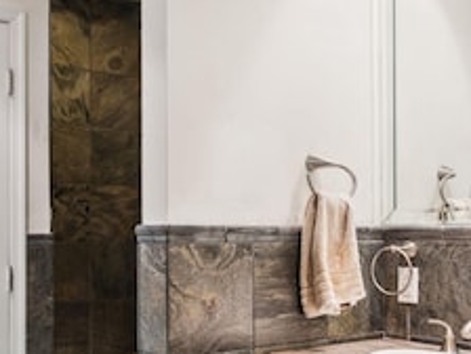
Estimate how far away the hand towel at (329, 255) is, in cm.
183.9
